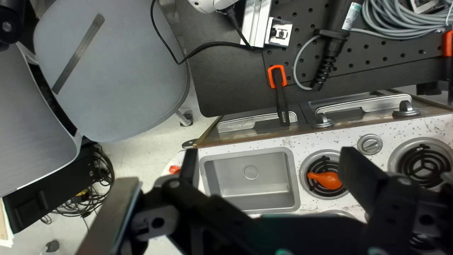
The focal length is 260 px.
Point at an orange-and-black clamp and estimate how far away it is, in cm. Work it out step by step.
Location: (276, 71)
Opposite edges: (274, 65), (288, 125)
Size in the image = √((288 − 274)² + (125 − 65)²) = 62 px
Actual size ≈ 10.7 cm
Distance from the camera = focal length × actual size ÷ size in the image = 260 × 10.7 ÷ 62 = 44.9 cm
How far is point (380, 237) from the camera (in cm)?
7.6
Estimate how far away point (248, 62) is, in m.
0.469
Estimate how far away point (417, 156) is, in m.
0.589
